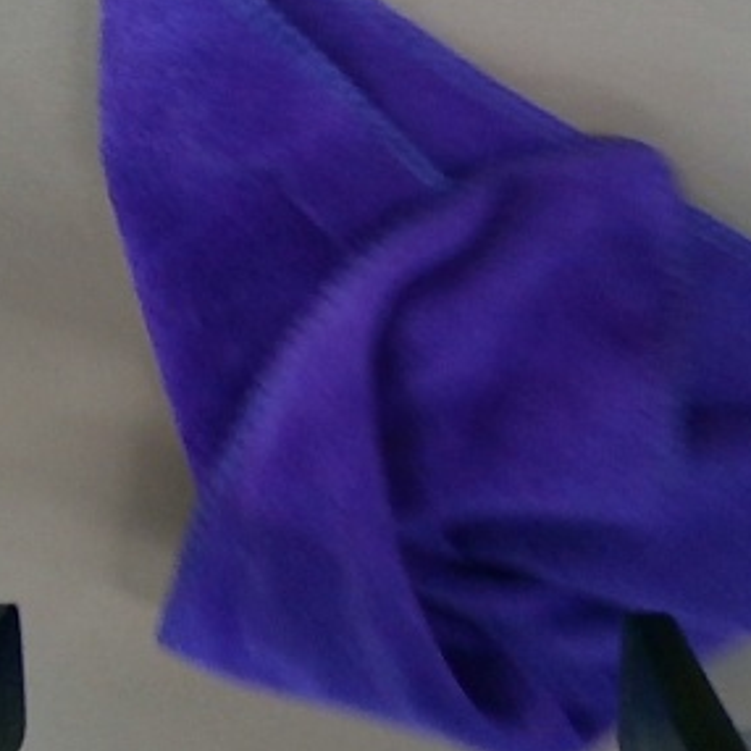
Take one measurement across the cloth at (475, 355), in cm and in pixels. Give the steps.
Real span ~ 14.6 cm
Edge pixels: (251, 680), (624, 140)
Apparent span = sqrt((624 - 251)**2 + (680 - 140)**2) = 656 px
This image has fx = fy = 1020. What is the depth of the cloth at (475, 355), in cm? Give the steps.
Depth = focal length * real span / apparent span = 1020 * 14.6 / 656 = 22.7 cm
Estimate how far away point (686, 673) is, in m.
0.128
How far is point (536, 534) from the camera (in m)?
0.235
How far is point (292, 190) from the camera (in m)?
0.214
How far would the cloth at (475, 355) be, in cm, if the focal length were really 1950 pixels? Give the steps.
Depth = focal length * real span / apparent span = 1950 * 14.6 / 656 = 43.4 cm
